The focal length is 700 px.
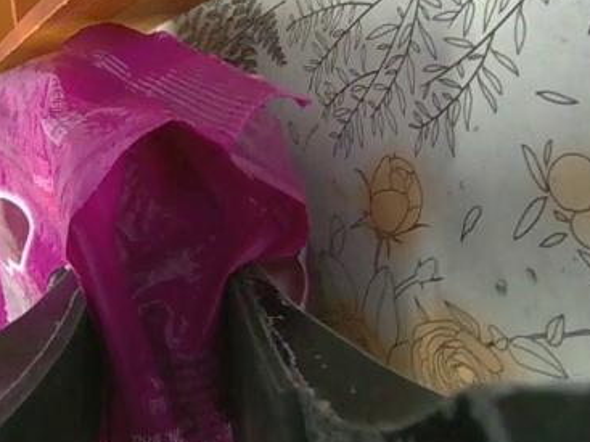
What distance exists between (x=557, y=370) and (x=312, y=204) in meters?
0.073

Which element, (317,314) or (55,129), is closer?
(55,129)

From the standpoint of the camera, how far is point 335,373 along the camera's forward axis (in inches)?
3.28

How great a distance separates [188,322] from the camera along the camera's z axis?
118 millimetres

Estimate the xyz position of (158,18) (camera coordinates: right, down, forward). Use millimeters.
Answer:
(-46, -68, 227)

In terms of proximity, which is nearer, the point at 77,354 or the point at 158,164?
the point at 77,354

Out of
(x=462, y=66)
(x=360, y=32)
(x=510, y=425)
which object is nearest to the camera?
(x=510, y=425)

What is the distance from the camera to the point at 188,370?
0.389ft

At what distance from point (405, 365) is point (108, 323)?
0.080 metres

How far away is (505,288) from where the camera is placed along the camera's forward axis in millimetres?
137

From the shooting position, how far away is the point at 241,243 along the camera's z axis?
12.5cm

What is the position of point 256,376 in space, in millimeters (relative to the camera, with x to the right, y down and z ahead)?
(-5, 19, 88)

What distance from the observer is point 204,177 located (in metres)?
0.121

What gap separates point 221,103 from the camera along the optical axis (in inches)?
5.06

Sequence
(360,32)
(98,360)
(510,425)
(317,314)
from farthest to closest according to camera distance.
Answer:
1. (317,314)
2. (360,32)
3. (98,360)
4. (510,425)

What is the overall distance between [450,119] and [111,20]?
4.94 inches

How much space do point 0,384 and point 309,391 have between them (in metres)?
0.033

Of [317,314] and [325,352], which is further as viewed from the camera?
[317,314]

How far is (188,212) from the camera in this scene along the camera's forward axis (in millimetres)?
119

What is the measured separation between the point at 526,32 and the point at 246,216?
0.056 metres

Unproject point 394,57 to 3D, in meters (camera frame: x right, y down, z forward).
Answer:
(0.020, -0.034, 0.149)

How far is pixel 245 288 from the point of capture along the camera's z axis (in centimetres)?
11.6
